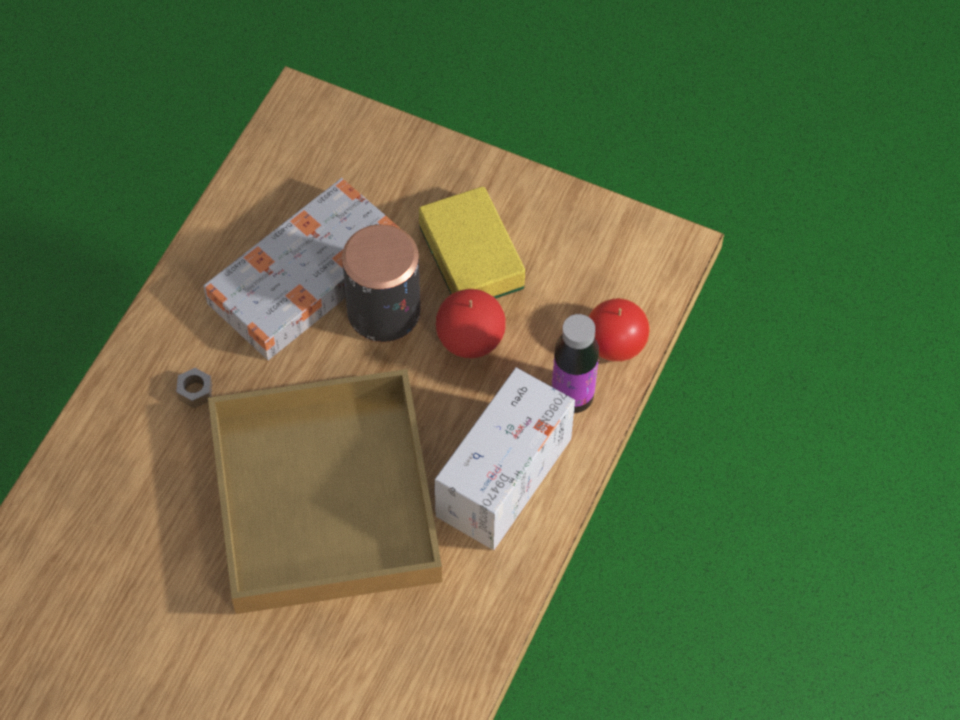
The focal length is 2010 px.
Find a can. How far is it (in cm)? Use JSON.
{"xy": [382, 282], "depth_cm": 192.2}
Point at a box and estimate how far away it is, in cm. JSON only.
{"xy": [504, 458], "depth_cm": 186.1}
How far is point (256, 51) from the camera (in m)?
3.17
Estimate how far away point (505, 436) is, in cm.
187.2
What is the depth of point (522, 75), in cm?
314.6
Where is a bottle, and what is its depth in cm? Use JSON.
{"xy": [576, 361], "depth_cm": 189.3}
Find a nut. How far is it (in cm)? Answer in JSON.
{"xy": [189, 380], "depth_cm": 198.3}
